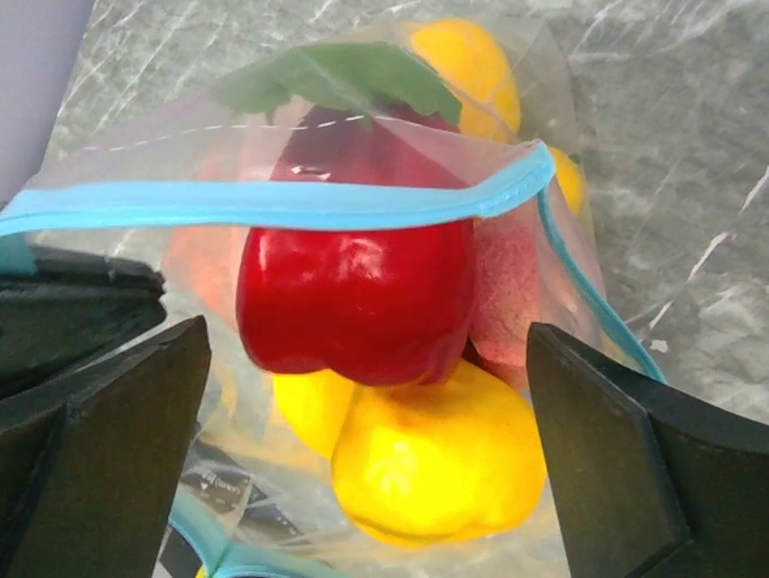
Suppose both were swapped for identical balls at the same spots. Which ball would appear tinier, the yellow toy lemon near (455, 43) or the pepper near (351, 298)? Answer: the yellow toy lemon
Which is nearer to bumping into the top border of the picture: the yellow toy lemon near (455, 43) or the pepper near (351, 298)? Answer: the yellow toy lemon
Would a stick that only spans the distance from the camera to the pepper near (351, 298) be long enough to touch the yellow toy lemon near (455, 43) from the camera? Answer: no
